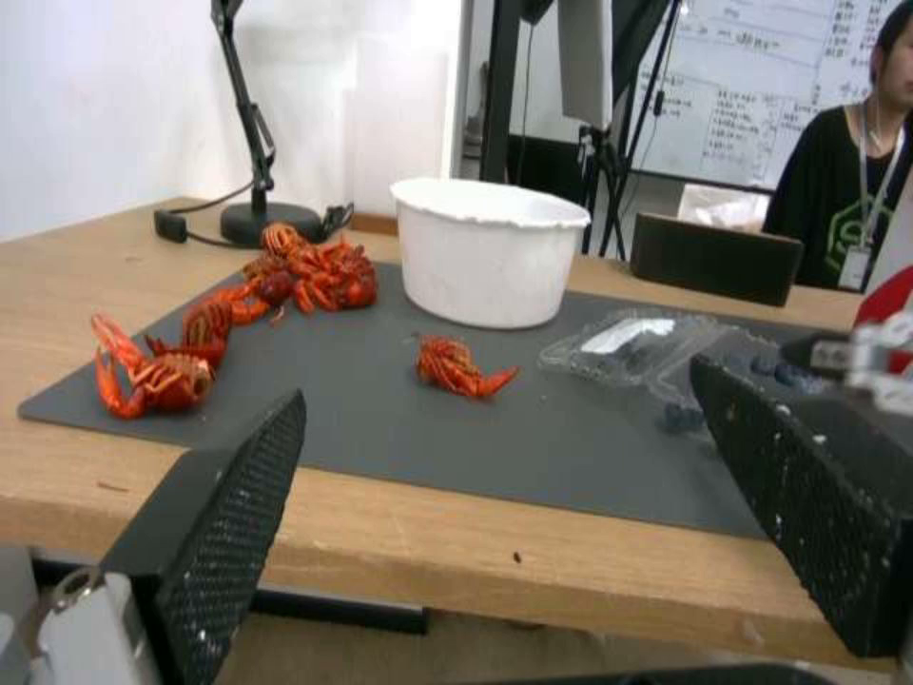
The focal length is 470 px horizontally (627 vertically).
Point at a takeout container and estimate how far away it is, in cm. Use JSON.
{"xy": [486, 248], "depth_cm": 44.0}
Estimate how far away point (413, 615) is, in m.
1.086
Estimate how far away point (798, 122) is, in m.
2.312
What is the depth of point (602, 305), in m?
0.592
